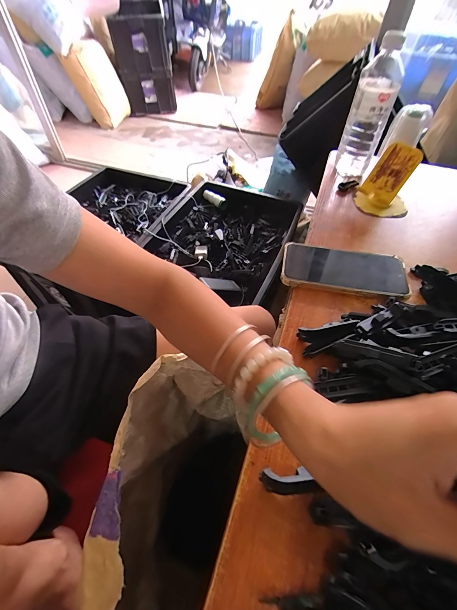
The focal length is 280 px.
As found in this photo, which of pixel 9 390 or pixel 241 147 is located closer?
pixel 9 390

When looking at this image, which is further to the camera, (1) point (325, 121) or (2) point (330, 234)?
(1) point (325, 121)

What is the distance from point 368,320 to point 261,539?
0.765 feet

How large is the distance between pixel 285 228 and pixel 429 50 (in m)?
1.653

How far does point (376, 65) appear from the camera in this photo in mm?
467

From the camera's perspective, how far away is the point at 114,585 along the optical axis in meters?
0.226

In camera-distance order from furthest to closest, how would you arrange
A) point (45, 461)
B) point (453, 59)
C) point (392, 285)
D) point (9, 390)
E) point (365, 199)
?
point (453, 59)
point (365, 199)
point (392, 285)
point (45, 461)
point (9, 390)

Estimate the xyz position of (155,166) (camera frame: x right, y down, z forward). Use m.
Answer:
(-0.516, -0.971, 2.004)

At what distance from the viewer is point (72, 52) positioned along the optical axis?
2.030 metres

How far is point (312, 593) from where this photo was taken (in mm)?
202

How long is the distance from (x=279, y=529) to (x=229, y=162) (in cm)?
144.9

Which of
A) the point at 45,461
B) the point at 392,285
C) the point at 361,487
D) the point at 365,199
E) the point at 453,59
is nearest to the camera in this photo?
the point at 361,487

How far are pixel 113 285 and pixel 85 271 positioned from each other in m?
0.024

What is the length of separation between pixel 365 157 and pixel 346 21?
129.2 cm

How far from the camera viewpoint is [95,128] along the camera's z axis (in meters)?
2.222

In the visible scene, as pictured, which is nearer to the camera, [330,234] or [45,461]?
[45,461]

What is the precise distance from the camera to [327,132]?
759 mm

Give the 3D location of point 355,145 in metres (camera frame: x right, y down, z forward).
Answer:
(0.243, -0.304, 0.545)

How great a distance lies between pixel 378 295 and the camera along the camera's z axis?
14.73 inches

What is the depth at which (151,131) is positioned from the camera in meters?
2.357

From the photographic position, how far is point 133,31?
2.077 metres

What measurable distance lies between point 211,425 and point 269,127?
2.446m

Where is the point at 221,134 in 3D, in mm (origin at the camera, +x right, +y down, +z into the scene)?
(-51, -1284, 2144)
